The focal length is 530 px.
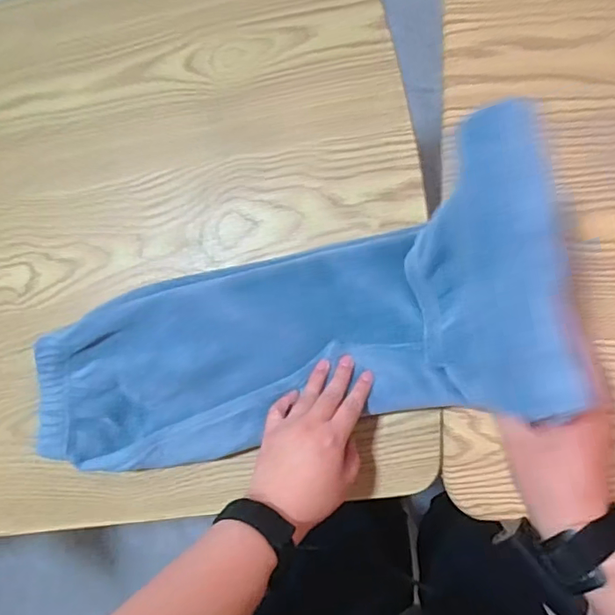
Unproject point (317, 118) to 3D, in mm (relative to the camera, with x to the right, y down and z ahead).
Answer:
(10, -194, 538)

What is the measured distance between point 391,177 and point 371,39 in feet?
0.476

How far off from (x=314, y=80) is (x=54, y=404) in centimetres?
41.7

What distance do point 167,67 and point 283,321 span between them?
1.032ft

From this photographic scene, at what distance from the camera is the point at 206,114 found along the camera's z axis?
56.0 cm

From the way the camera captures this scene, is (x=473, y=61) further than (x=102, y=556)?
No

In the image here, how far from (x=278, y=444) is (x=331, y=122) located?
12.70 inches

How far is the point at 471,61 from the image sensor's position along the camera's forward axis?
51.9 cm

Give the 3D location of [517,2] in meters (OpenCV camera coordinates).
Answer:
(0.206, -0.300, 0.515)

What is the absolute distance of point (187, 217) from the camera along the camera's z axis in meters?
0.550

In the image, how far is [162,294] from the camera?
523 mm

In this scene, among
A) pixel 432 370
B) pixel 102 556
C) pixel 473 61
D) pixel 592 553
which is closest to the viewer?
pixel 592 553

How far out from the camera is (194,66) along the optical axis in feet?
1.866

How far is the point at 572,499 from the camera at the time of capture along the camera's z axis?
34.2 centimetres

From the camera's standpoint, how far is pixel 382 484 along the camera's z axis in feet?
1.656

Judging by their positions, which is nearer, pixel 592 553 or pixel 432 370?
pixel 592 553

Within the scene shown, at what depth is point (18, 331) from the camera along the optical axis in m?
0.576

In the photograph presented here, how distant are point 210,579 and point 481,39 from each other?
0.531 meters

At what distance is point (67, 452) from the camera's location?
1.680 feet

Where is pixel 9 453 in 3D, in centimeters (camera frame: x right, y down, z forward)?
(-32.4, 15.9, 57.2)

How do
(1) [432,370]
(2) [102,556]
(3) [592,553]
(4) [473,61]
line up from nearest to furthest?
(3) [592,553]
(1) [432,370]
(4) [473,61]
(2) [102,556]

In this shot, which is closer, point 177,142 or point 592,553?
point 592,553

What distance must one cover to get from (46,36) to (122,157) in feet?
0.646
